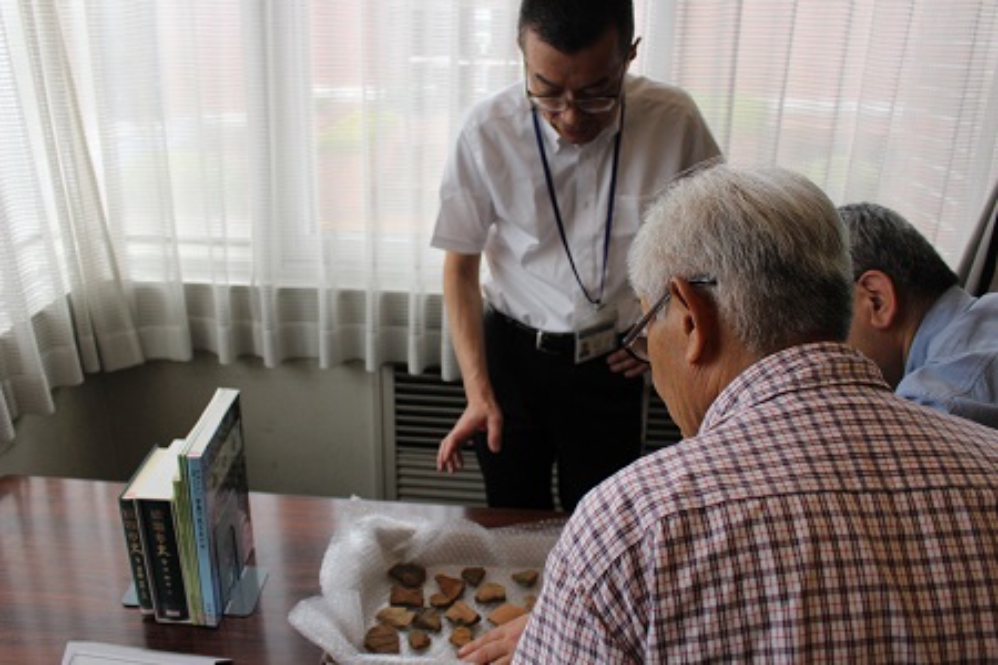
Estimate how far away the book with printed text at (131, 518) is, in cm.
122.9
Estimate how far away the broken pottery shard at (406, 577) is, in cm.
138.0
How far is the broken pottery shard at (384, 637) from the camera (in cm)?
122.7
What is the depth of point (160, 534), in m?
1.227
